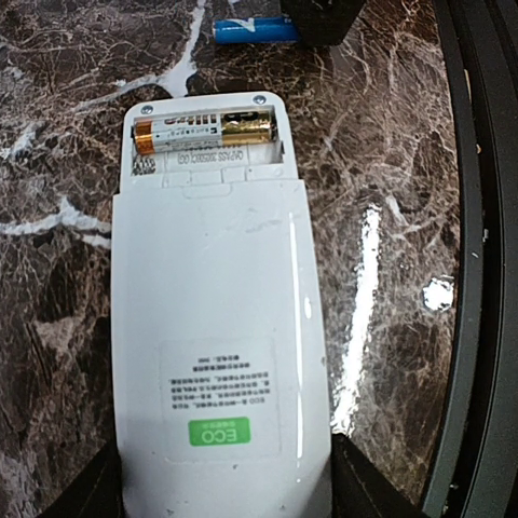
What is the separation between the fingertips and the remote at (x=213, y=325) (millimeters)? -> 38
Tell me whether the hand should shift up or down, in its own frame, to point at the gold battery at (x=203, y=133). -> up
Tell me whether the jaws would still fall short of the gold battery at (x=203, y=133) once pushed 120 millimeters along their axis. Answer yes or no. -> No
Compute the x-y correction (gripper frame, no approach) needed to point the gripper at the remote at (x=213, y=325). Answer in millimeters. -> left 4; up 36
